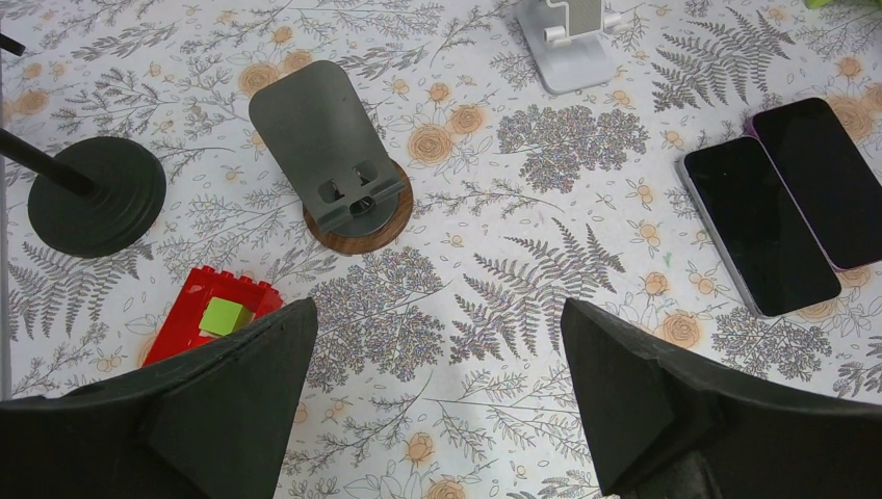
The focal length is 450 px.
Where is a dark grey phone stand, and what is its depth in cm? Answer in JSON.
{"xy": [310, 120], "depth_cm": 28.9}
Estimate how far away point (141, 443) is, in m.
0.065
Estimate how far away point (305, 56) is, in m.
0.433
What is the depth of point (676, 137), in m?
0.390
